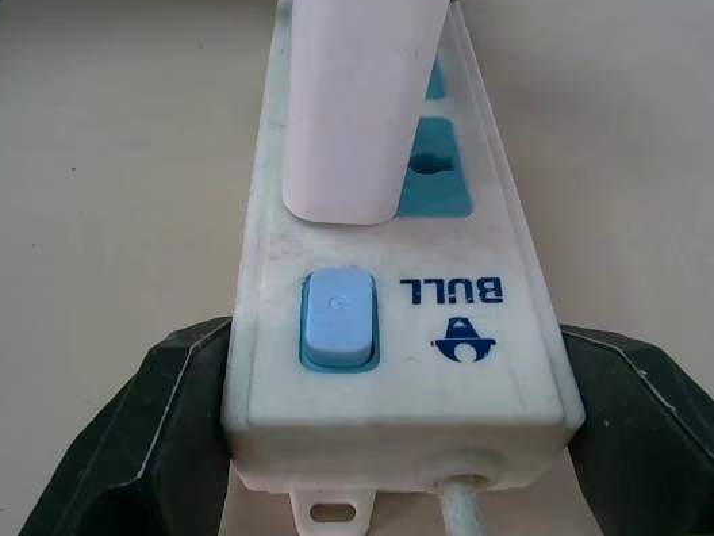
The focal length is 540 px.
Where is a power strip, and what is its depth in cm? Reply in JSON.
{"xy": [467, 391], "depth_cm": 8.1}
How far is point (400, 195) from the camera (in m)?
0.11
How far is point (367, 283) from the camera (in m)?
0.09
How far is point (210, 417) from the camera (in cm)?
7.8
